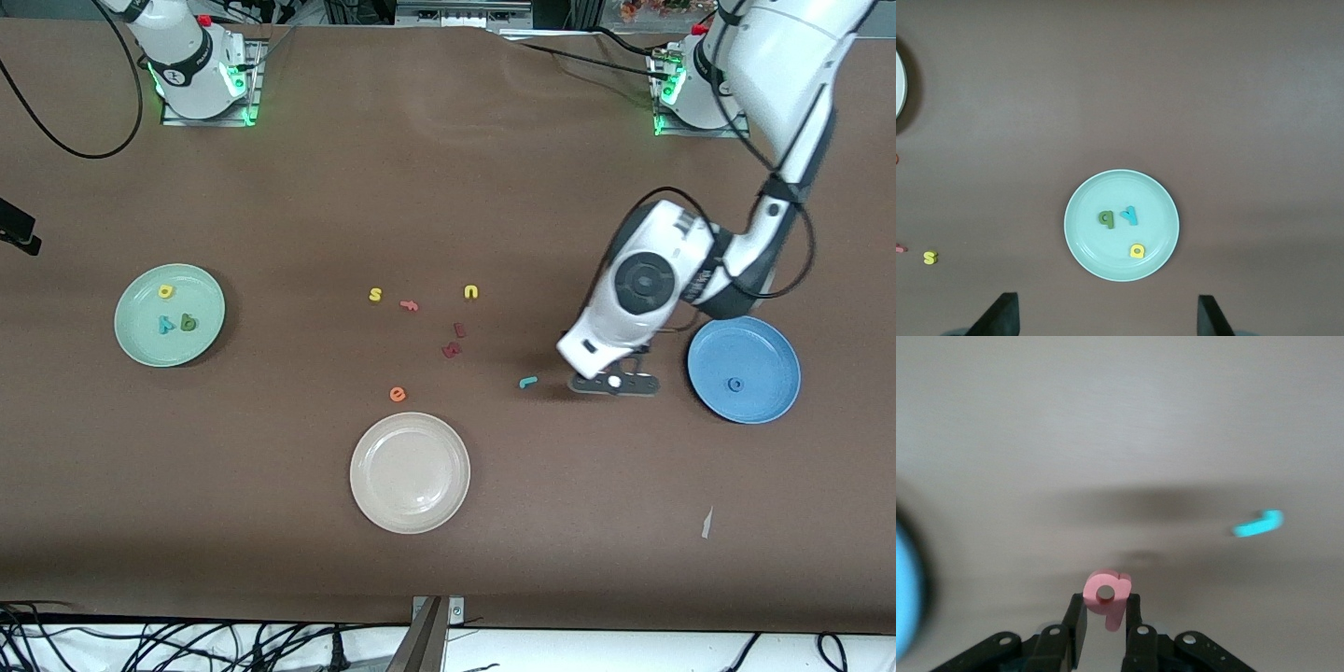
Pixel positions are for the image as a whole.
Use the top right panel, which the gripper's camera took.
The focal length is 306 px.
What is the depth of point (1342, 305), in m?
0.557
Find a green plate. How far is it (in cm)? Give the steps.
Position in the image: (1086, 253)
Edges: (1064, 226), (1179, 226)
Apparent size = 1179 - 1064 = 115 px
True size ≈ 20.1 cm
Distance from the camera = focal length * true size / apparent size = 306 * 20.1 / 115 = 53.5 cm
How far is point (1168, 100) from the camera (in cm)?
51.8
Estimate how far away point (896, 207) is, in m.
0.563
